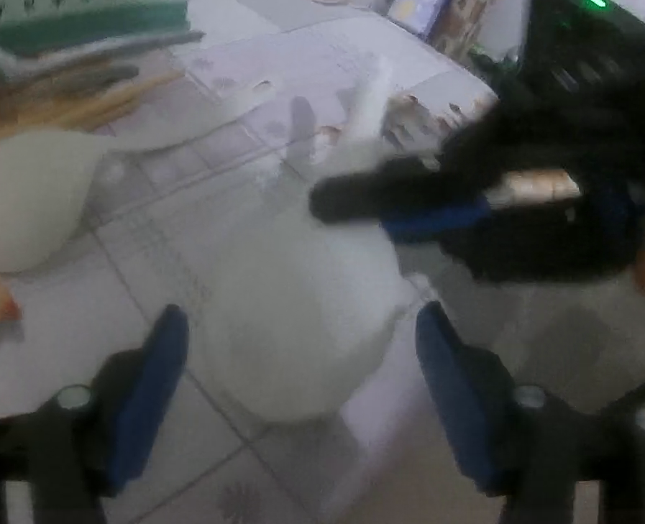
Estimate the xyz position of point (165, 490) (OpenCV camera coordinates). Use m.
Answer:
(-0.048, 0.074, 0.120)

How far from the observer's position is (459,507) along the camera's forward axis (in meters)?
0.143

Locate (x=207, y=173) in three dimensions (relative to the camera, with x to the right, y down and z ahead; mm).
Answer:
(-53, -40, 195)

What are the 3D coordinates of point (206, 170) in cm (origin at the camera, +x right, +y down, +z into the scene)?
(-5.3, -4.1, 19.5)

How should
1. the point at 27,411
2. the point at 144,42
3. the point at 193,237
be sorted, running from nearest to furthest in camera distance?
the point at 27,411 < the point at 193,237 < the point at 144,42

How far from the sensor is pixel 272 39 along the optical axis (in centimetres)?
28.7

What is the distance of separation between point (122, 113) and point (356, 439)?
0.616 feet

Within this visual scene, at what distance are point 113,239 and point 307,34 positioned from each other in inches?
9.11

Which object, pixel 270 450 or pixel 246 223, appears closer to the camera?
pixel 270 450

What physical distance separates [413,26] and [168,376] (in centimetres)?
178.2

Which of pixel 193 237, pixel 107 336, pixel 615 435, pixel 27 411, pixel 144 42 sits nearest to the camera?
pixel 615 435

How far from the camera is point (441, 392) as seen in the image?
10.0 cm

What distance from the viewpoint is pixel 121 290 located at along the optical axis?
5.88 inches

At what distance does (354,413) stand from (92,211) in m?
0.130

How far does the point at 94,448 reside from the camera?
69mm

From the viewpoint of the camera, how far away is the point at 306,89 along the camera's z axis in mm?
258

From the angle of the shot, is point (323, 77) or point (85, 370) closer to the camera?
point (85, 370)

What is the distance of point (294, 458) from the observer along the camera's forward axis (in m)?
0.140

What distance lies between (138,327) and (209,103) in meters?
0.136

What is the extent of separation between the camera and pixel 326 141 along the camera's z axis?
0.233 m

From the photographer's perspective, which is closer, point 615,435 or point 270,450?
point 615,435

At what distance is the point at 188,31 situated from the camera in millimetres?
262

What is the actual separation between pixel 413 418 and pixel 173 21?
27.8 centimetres
